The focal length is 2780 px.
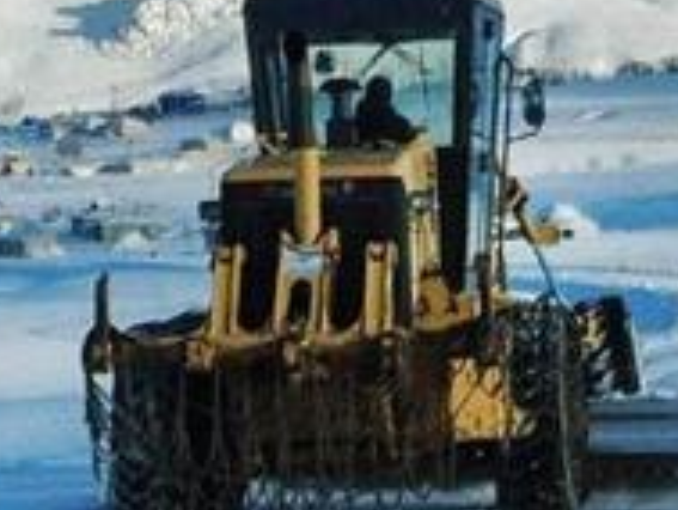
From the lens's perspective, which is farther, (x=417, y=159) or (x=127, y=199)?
(x=127, y=199)

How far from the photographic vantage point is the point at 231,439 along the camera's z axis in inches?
571

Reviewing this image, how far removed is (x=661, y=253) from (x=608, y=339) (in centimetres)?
3154

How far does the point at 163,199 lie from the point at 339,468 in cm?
6388

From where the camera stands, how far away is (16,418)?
25160 millimetres

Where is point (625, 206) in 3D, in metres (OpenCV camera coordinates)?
(6.53, -1.10, 63.47)

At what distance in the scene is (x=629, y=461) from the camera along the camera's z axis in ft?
58.5

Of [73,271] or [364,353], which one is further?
[73,271]

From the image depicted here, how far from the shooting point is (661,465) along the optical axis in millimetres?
17580

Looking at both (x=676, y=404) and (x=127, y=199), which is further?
(x=127, y=199)

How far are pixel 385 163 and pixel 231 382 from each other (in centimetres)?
150

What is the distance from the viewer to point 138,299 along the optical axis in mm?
43221

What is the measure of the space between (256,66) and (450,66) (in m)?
1.16

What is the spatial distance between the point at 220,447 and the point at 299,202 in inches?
53.3

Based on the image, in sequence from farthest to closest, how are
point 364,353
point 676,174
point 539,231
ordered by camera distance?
point 676,174
point 539,231
point 364,353

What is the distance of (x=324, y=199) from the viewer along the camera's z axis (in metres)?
14.9

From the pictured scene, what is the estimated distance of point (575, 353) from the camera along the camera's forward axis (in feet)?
52.4

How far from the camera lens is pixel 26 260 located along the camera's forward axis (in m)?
56.9

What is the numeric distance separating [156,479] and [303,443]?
796 millimetres

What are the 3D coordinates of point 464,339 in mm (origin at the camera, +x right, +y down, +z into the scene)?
(639, 428, 14220)

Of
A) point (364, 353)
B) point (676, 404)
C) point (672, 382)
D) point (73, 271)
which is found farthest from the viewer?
point (73, 271)

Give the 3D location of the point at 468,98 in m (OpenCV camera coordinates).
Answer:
(0.74, -0.89, 15.87)

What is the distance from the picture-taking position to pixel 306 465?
14.4m
